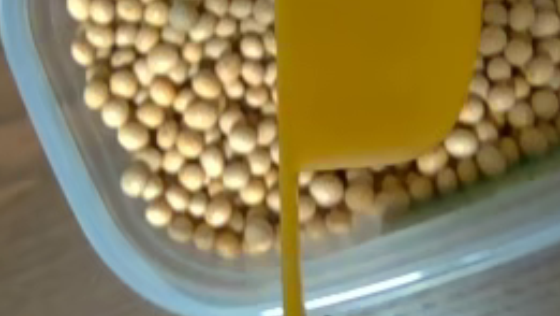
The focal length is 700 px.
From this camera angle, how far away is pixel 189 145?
16.6 centimetres

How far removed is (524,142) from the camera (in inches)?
6.24

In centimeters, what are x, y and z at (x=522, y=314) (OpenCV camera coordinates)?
(7.6, 4.9, 21.6)

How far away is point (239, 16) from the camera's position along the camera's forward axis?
165mm

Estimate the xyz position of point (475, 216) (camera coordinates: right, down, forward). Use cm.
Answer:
(4.1, 1.2, 14.5)

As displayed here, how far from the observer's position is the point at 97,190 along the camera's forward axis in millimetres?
161

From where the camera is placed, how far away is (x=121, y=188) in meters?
0.165

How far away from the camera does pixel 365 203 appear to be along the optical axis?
0.536 feet

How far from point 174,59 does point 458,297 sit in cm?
11.9

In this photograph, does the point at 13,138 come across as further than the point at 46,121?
Yes

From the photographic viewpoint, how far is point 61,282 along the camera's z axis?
0.817 ft

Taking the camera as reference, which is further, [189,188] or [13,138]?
[13,138]

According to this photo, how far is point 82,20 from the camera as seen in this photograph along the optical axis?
16.8cm

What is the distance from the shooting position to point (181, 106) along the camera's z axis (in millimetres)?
168

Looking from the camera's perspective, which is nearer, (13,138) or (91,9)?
(91,9)

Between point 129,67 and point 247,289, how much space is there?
60mm

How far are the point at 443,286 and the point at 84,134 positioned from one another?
12.2cm

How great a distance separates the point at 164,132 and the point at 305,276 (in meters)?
0.049

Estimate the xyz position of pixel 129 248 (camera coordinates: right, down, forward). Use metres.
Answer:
(-0.034, 0.021, 0.160)

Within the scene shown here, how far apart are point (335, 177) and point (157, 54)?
0.051 meters
